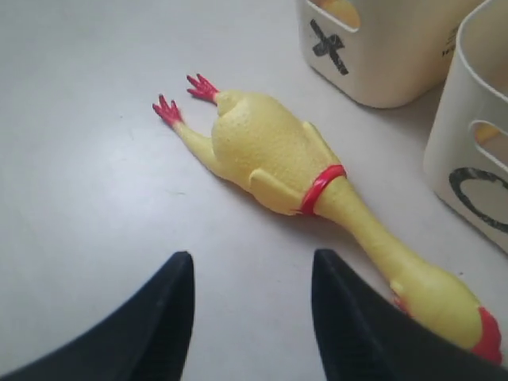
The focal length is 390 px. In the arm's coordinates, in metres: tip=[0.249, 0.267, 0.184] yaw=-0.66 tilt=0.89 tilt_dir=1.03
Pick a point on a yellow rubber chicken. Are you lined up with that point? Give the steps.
Yellow rubber chicken: at (271, 152)
Going straight down, the gripper lands at: (284, 351)
Gap right in the image ≈ -0.003 m
Gap up in the image ≈ 0.142 m
Image right, in the arm's axes = (cos(yaw), sin(yaw)) = (cos(-0.66), sin(-0.66)) = (0.790, -0.613)
Image up, in the arm's axes = (-sin(yaw), cos(yaw)) = (0.613, 0.790)
Move = gap right × image right + gap up × image up = -0.003 × (0.790, -0.613) + 0.142 × (0.613, 0.790) = (0.085, 0.114) m
Target = tip + move = (0.249, 0.267) + (0.085, 0.114) = (0.334, 0.381) m
Length of the move = √(0.085² + 0.114²) = 0.142 m
Lined up (within 0.02 m)? 0.142 ≥ 0.02, so no
